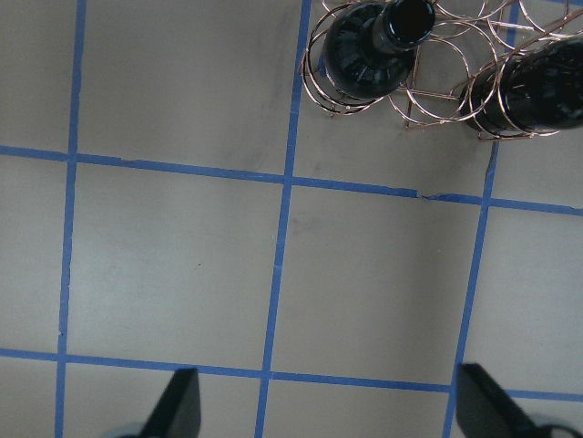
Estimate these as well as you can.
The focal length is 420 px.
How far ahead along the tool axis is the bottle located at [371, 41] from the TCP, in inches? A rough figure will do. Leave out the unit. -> 5
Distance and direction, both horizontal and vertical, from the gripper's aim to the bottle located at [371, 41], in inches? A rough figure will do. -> 1 to the right / 6 up
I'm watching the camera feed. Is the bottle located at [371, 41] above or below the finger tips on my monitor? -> above
